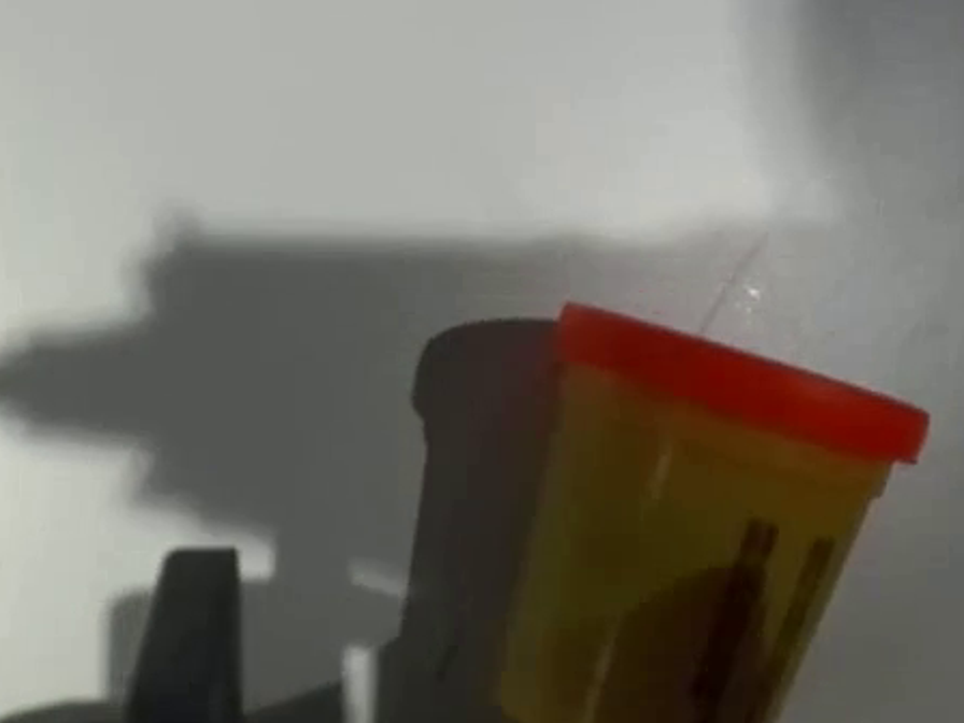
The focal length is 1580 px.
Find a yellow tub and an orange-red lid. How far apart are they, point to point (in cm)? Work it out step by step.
Yellow tub: at (721, 457), depth ≈ 20.1 cm
Orange-red lid: at (693, 371), depth ≈ 20.3 cm
Gap across the image ≈ 1.1 cm
Depth gap = 20.3 - 20.1 = 0.2 cm
Straight-line distance = √(gap across the image² + depth gap²) = √(1.1² + 0.2²) = 1.1 cm
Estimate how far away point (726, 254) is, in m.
0.246
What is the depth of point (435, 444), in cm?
23.8
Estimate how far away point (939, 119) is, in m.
0.252
